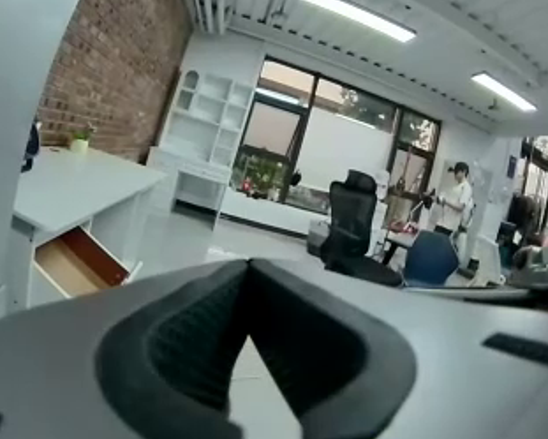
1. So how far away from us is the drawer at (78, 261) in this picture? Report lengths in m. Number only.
0.81
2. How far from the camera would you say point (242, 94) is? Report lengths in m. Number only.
3.12
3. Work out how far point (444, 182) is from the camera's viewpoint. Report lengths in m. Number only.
4.26
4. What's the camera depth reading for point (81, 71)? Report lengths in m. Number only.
1.10
